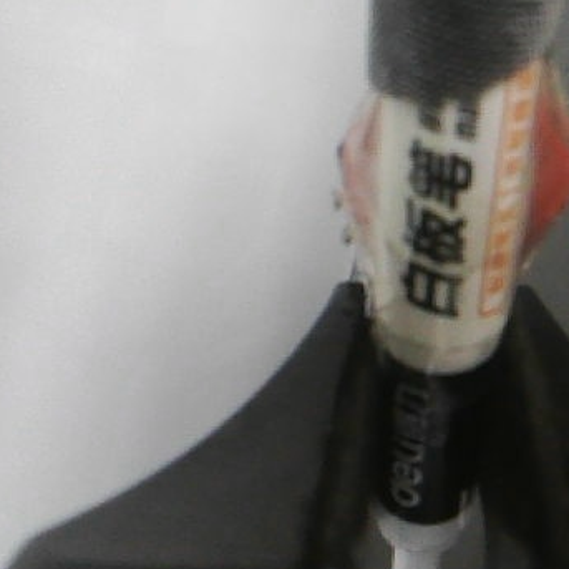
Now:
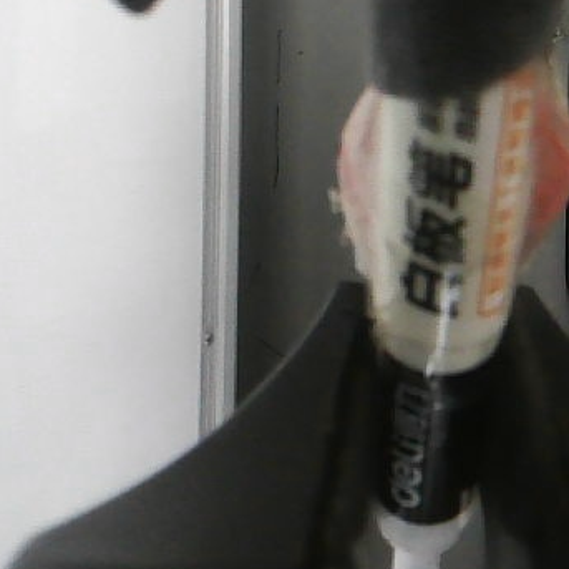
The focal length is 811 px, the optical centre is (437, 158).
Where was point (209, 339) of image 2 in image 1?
hidden
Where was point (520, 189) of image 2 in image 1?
moved
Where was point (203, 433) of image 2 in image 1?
hidden
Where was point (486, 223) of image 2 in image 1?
moved
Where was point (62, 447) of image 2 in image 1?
[239, 287]
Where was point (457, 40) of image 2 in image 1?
moved
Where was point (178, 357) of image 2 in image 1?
[340, 244]
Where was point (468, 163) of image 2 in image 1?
moved
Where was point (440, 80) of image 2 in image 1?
moved
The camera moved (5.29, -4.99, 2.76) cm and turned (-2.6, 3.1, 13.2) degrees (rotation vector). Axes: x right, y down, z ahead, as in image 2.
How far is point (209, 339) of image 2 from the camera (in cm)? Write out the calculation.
Match in image 1: hidden, so can't triangulate
Depth by eye ≈ 36.0 cm
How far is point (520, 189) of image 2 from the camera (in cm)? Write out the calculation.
Match in image 1: it moved, so can't triangulate
Depth by eye ≈ 8.6 cm
